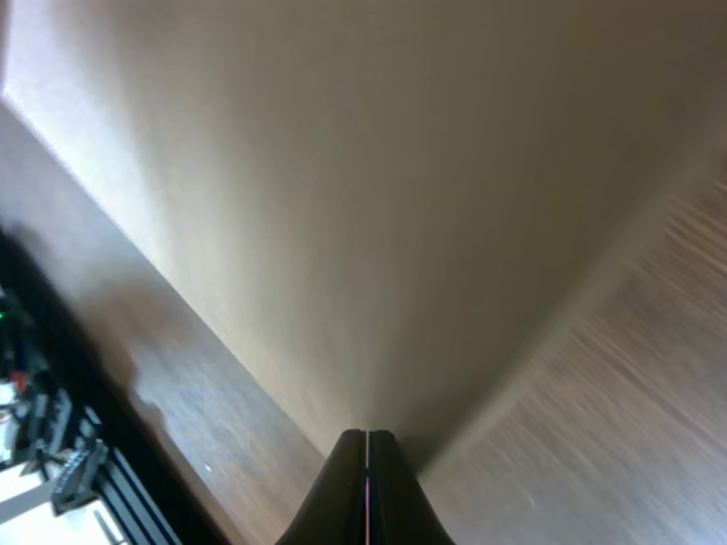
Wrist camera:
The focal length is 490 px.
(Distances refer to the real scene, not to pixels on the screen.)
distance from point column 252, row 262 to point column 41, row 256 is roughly 0.26 meters
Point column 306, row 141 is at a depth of 0.22 meters.
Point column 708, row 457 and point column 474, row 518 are 0.09 meters apart.
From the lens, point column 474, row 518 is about 0.20 meters away.
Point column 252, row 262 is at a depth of 0.25 meters.
